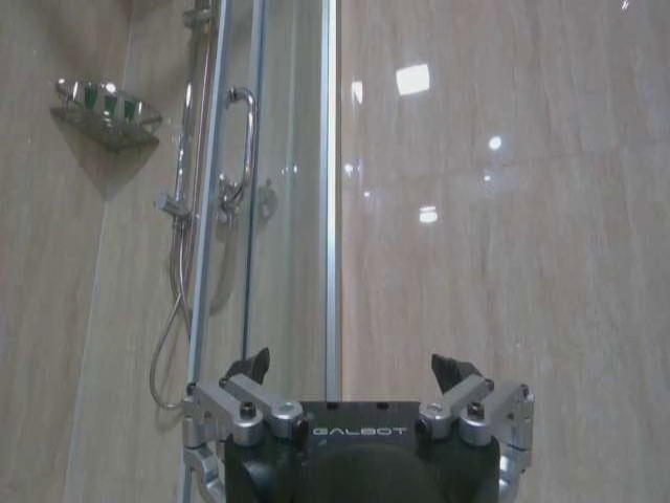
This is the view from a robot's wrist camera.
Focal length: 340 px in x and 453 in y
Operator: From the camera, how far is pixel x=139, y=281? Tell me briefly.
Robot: Pixel x=139, y=281 has a depth from the camera of 104.5 cm.
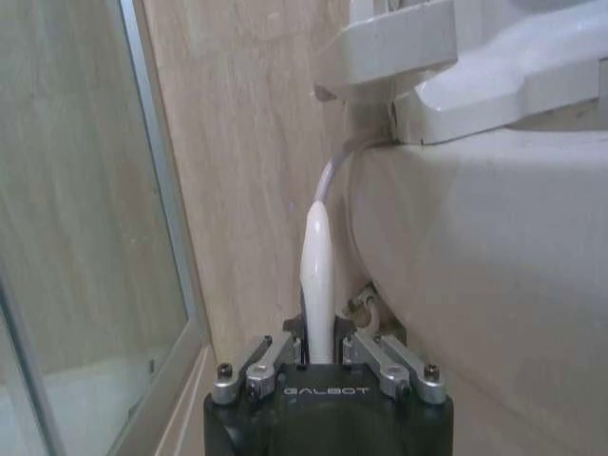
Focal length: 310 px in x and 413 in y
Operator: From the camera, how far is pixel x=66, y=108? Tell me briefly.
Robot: Pixel x=66, y=108 has a depth from the camera of 47.1 cm.
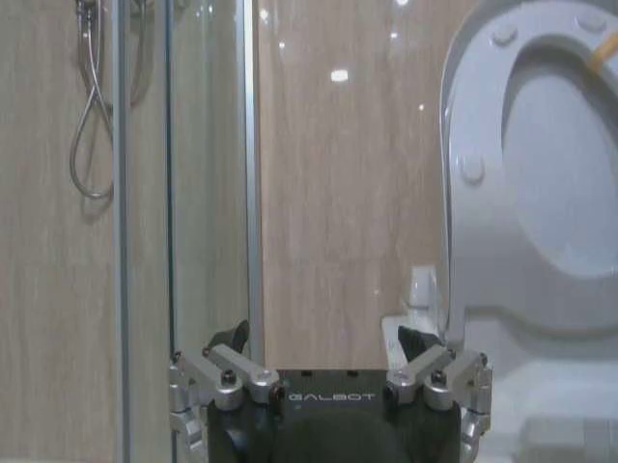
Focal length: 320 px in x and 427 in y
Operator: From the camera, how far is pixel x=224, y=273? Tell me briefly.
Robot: Pixel x=224, y=273 has a depth from the camera of 79.5 cm.
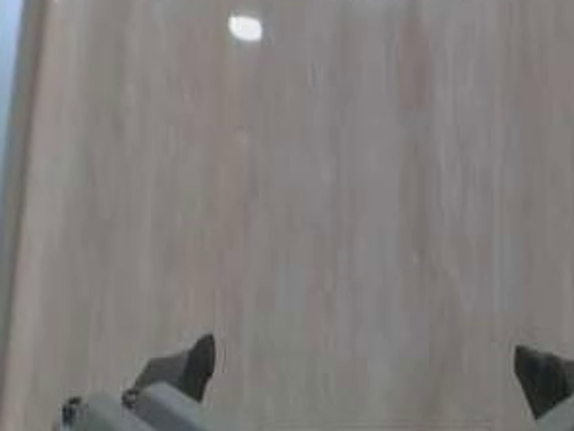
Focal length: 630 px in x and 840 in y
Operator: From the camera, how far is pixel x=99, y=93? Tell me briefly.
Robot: Pixel x=99, y=93 has a depth from the camera of 56.0 cm.
